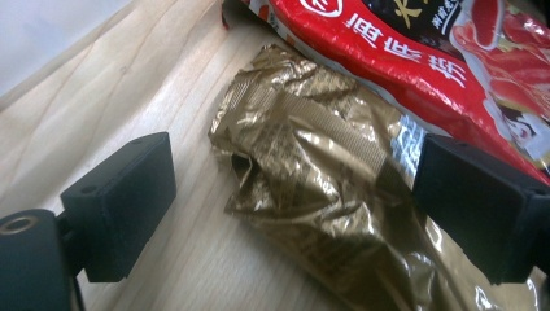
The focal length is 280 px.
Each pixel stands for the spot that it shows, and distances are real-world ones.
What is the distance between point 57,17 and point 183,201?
9.1 centimetres

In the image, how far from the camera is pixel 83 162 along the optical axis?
0.09m

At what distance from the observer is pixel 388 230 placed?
0.08m

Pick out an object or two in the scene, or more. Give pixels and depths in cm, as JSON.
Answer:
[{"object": "crinkled gold packet", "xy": [311, 195], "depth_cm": 8.3}]

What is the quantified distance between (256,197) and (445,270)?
6.1cm

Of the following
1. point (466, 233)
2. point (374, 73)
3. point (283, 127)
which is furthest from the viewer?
point (374, 73)

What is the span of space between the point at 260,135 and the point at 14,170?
0.08 m

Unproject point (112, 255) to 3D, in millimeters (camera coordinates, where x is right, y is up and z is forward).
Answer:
(-36, -22, 61)

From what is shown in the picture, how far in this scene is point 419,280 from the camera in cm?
8.0

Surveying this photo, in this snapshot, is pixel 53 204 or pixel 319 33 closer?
pixel 53 204

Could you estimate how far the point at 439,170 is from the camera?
0.08 metres

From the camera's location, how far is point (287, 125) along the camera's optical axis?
0.09 meters

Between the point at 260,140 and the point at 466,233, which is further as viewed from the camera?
the point at 260,140

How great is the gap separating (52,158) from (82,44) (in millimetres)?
49

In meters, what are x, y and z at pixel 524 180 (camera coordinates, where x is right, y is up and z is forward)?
(0.055, -0.006, 0.061)

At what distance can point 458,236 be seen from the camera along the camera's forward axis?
0.07m

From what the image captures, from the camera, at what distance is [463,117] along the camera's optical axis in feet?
0.37

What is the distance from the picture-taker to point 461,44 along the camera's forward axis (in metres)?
0.16
